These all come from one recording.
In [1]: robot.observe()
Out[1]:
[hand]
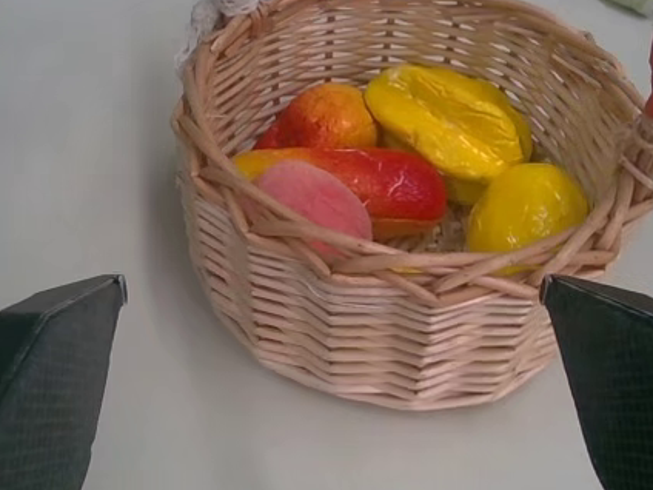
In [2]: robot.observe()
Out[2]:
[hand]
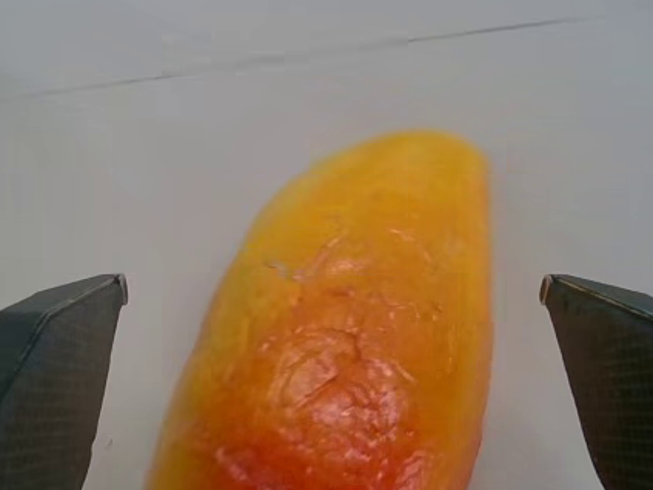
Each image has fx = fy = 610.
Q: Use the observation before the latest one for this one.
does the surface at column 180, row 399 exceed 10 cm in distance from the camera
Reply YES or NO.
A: YES
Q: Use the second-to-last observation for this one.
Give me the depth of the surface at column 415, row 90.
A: Around 33.9 cm.
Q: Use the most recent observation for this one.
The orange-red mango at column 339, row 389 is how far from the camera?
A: Estimated at 9.3 cm.
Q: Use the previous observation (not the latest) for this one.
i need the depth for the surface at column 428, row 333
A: Its depth is about 22.1 cm.
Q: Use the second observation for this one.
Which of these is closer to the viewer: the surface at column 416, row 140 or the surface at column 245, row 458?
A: Pretty sure it's the surface at column 245, row 458.
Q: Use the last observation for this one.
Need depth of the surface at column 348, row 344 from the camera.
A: Looks like 9.7 cm.
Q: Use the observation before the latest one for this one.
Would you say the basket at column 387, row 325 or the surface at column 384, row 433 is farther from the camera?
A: The surface at column 384, row 433, I'd say.
